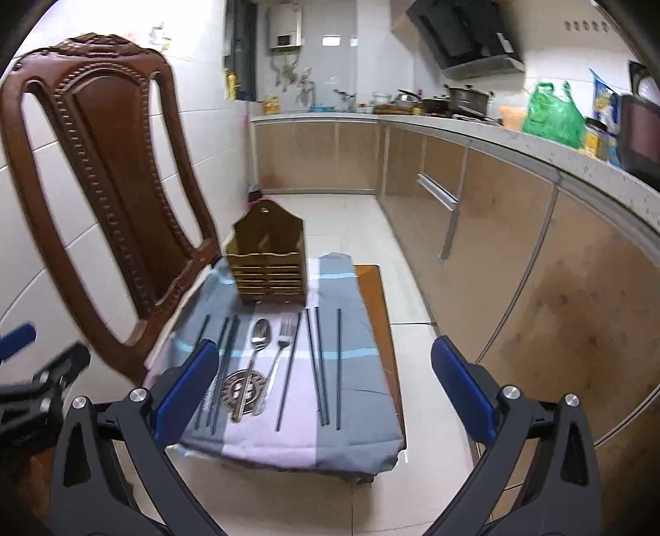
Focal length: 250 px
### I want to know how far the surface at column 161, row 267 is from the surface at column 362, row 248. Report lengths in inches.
approximately 50.8 in

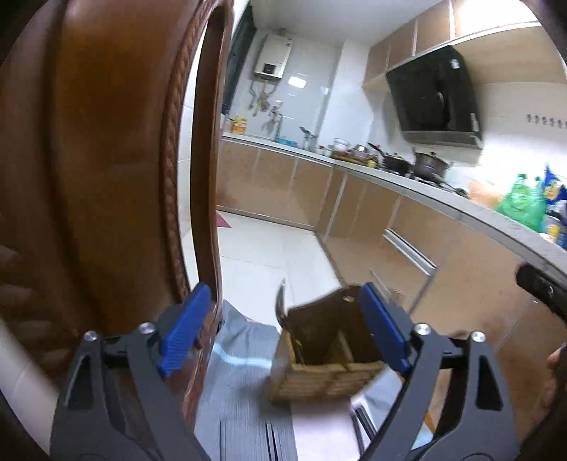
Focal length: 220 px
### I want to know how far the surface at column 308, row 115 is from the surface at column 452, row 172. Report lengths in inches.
approximately 69.8 in

